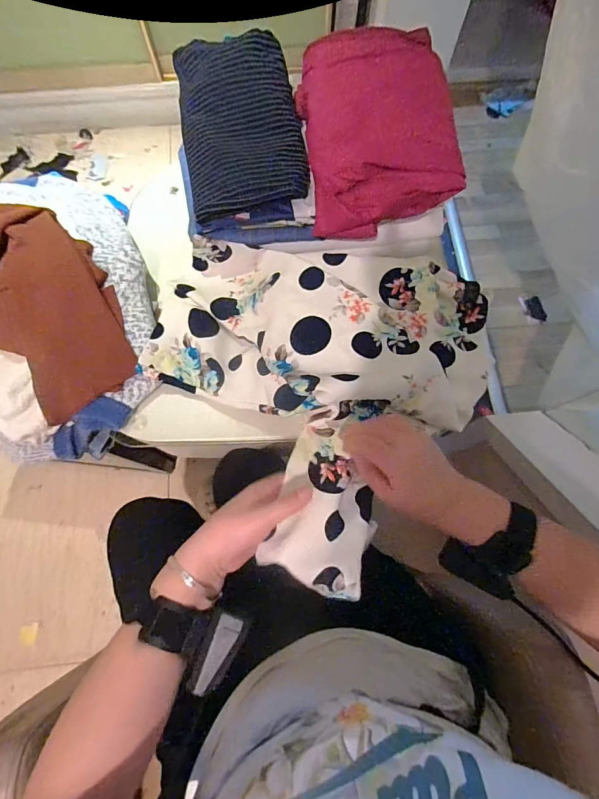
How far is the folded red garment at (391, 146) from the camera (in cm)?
50.3
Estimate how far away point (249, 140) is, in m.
0.469
